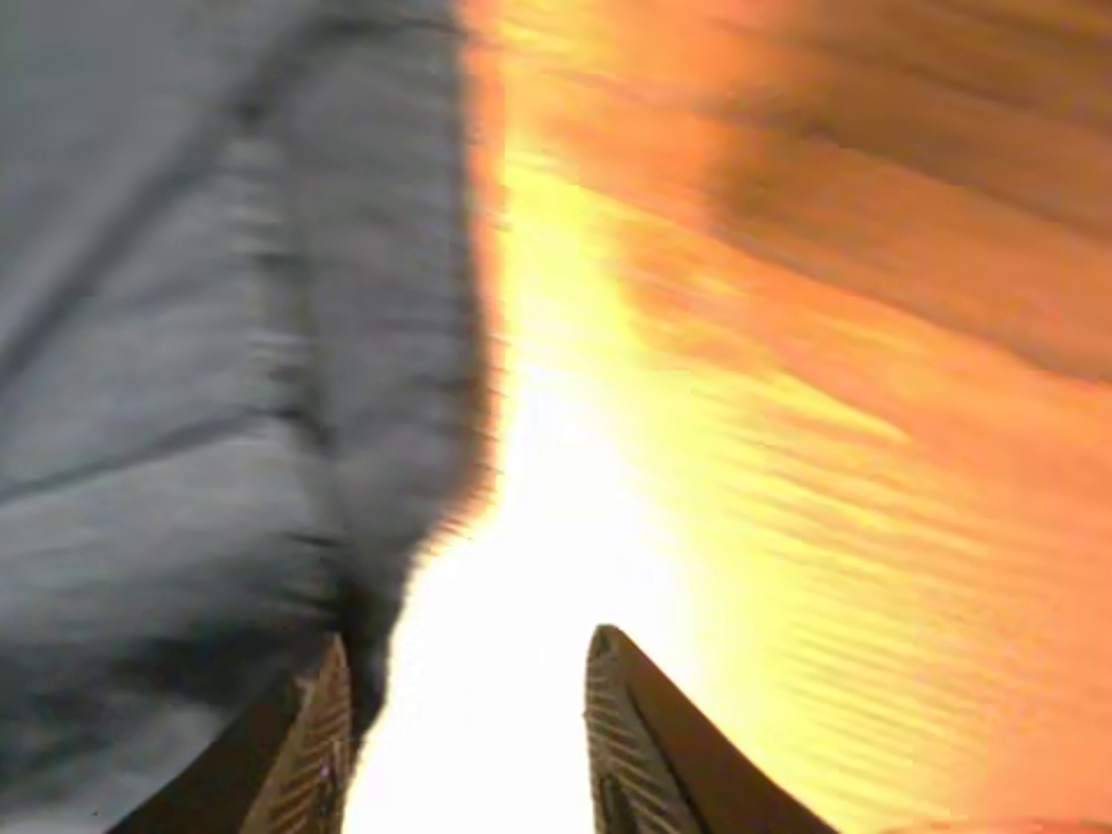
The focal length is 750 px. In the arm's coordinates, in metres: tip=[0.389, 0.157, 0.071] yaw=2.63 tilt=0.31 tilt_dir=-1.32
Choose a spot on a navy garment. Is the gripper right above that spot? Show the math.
Navy garment: pixel (105, 313)
Spot straight below the gripper: (539, 498)
Gap right in the picture: about -0.109 m
Gap up in the picture: about 0.040 m
Picture right, in the arm's axes = (cos(yaw), sin(yaw)) = (cos(2.63), sin(2.63)) = (-0.872, 0.490)
Picture up, in the arm's axes = (-sin(yaw), cos(yaw)) = (-0.490, -0.872)
Move = gap right * picture right + gap up * picture up = -0.109 * (-0.872, 0.490) + 0.040 * (-0.490, -0.872) = (0.075, -0.088) m
Target = tip + move = (0.389, 0.157) + (0.075, -0.088) = (0.464, 0.069) m
Length of the move = sqrt(0.075^2 + (-0.088)^2) = 0.116 m
Lined up (within 0.02 m)? 0.116 >= 0.02, so no
